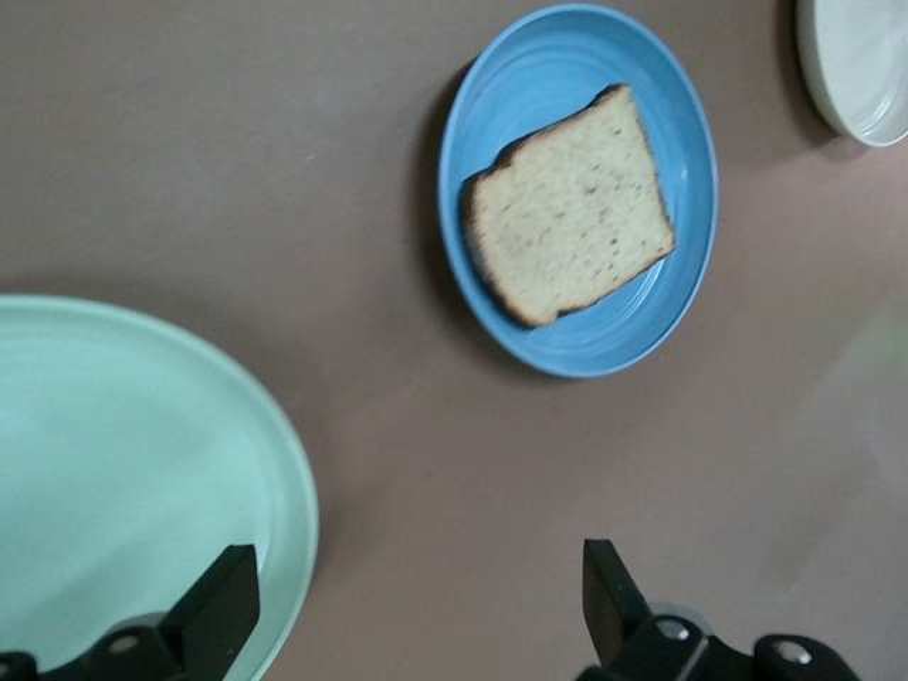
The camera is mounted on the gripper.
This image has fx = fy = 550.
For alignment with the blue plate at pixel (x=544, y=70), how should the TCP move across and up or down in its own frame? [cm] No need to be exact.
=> You'd move 6 cm right and 20 cm up.
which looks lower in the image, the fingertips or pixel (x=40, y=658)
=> Pixel (x=40, y=658) is lower in the image.
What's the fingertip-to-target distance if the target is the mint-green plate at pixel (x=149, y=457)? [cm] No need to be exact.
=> I'd put it at 13 cm.
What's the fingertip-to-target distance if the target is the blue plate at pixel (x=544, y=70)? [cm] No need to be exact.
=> I'd put it at 25 cm.
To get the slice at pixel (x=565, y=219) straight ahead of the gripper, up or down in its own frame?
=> The gripper should go up.
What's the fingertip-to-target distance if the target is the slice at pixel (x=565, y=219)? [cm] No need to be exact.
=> I'd put it at 20 cm.
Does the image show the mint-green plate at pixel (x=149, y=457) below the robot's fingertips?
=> No.
